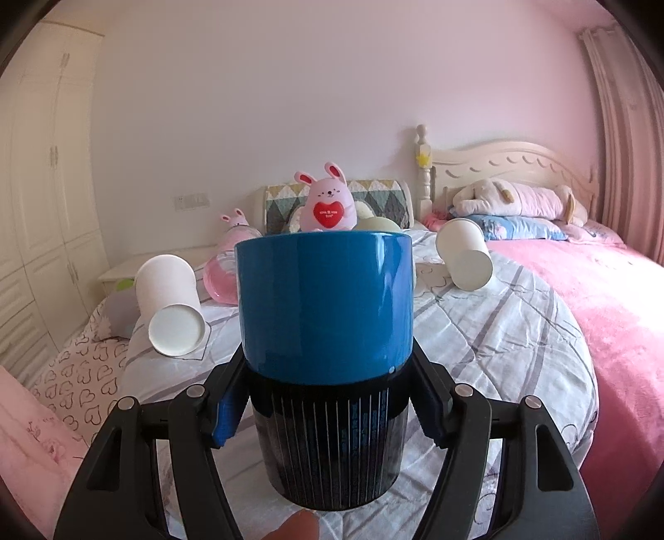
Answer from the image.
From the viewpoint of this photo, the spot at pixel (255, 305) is 8 cm away.
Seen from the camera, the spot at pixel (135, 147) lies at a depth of 118 cm.
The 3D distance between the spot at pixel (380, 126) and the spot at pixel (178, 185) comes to 120 cm.
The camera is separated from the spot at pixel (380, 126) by 115 cm.
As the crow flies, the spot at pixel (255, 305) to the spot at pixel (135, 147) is 185 cm.
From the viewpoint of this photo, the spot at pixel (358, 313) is 7 cm away.
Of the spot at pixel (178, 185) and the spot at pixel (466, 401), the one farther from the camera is the spot at pixel (178, 185).
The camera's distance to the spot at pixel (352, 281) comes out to 7 cm.
